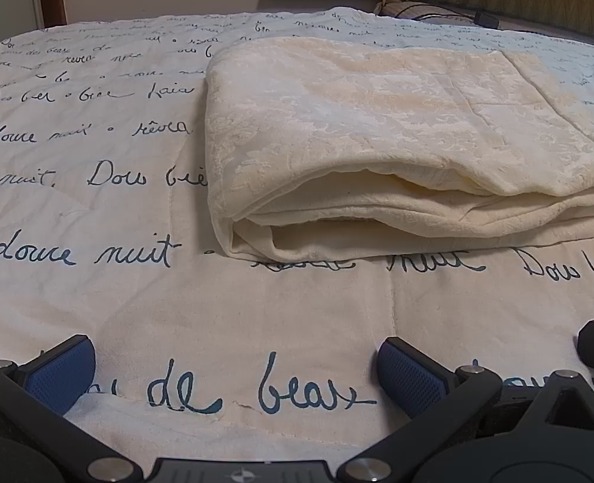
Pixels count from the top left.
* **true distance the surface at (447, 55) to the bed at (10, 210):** 0.347 m
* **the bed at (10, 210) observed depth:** 0.197 m
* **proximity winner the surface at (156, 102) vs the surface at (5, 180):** the surface at (5, 180)
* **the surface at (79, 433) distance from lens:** 0.065 m
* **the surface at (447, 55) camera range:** 0.340 m
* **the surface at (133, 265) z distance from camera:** 0.175 m
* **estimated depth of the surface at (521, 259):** 0.193 m
